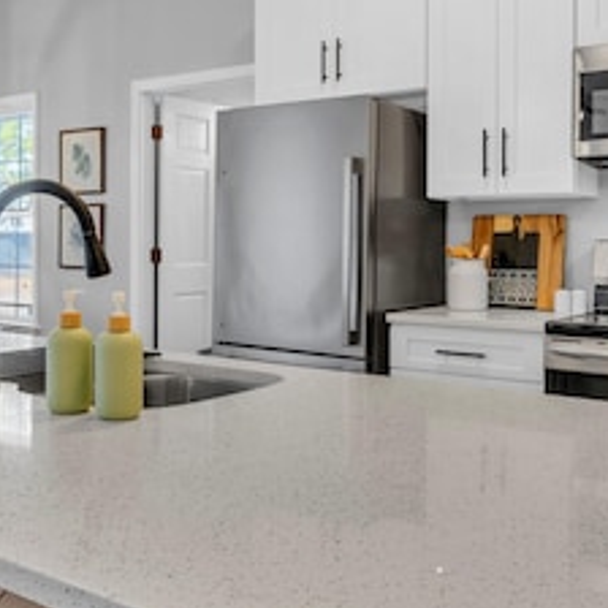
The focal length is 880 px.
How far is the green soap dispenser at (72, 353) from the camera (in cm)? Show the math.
Opposite edges: (69, 291), (69, 415)
Actual span: about 21.3 cm
Apparent span = 415 - 291 = 124 px
Distance = focal length * actual span / apparent span = 880 * 21.3 / 124 = 151.2 cm
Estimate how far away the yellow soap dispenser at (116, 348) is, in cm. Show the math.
Opposite edges: (119, 291), (118, 421)
Actual span: about 21.6 cm
Apparent span = sqrt((119 - 118)^2 + (421 - 291)^2) = 130 px
Distance = focal length * actual span / apparent span = 880 * 21.6 / 130 = 146.2 cm
